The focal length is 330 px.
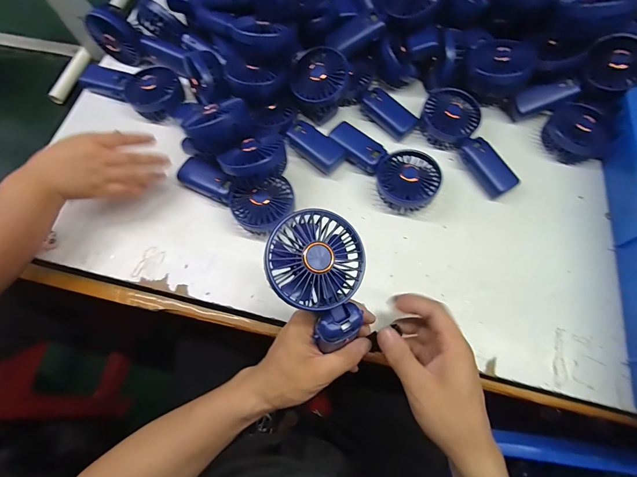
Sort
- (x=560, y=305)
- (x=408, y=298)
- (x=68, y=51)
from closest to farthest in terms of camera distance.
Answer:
1. (x=408, y=298)
2. (x=560, y=305)
3. (x=68, y=51)

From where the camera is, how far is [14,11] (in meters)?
0.827

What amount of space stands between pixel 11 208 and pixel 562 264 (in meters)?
0.701

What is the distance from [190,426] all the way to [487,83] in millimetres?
581

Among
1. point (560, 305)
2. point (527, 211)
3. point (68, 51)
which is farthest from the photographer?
point (68, 51)

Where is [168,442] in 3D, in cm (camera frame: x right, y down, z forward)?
(-14.5, 19.8, 32.0)

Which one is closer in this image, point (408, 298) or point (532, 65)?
point (408, 298)

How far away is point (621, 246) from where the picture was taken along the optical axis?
43.6cm

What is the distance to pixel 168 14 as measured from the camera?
1.815 feet

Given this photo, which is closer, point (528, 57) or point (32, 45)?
point (528, 57)

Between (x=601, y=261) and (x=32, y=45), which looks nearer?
(x=601, y=261)

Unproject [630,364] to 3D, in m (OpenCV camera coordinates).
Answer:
(0.380, 0.154, 0.402)

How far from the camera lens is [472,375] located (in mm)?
278

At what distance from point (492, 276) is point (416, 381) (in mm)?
234

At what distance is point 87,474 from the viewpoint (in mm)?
329

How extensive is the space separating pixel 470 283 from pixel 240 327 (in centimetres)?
32.0

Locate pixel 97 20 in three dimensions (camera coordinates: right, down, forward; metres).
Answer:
(-0.355, -0.351, 0.531)

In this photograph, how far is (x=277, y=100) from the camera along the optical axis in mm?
498

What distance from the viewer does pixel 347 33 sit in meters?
0.504

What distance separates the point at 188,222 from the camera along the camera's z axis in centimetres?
47.8

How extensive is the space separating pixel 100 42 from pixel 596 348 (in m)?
0.869

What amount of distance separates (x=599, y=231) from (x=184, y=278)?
0.582 metres

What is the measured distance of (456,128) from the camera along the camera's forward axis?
0.494 m
